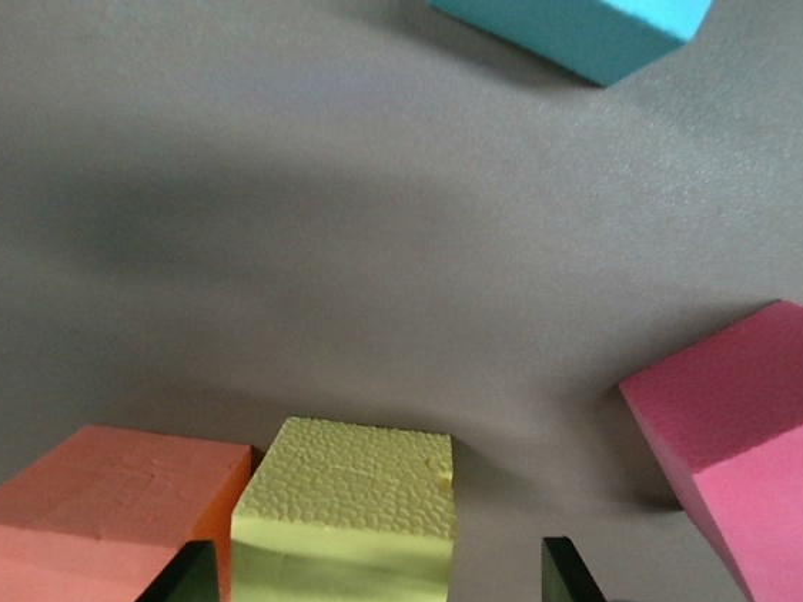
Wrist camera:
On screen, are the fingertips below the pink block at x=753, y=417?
Yes.
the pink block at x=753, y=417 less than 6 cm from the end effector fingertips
no
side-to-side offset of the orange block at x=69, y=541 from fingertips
Estimate: 3.3 in to the left.
